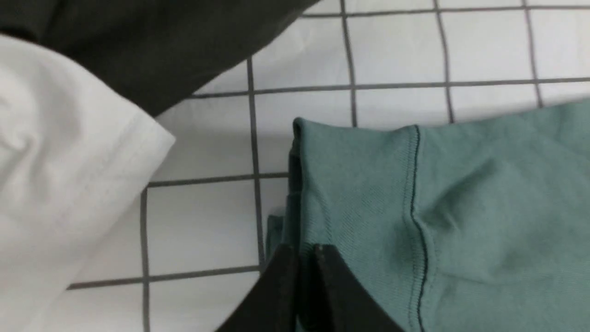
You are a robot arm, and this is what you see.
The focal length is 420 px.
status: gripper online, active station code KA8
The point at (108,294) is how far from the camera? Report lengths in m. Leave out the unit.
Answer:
0.165
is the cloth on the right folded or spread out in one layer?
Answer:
folded, with some wrinkles
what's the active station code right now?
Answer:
the active station code is KA8.
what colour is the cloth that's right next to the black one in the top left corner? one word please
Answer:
white
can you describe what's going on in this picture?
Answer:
a few pieces of cloth are lying on a white surface with a dark grid pattern. there's a grey-green one with a stitched seam on the right, and a white one and a black one on the left. a dark, blurry gripper tip pokes in from the bottom edge, right by the grey-green cloth.
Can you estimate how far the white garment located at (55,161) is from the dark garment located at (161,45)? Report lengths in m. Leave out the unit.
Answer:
0.056
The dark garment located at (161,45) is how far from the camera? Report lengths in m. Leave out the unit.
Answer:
0.158
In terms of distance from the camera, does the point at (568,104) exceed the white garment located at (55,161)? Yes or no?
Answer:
yes
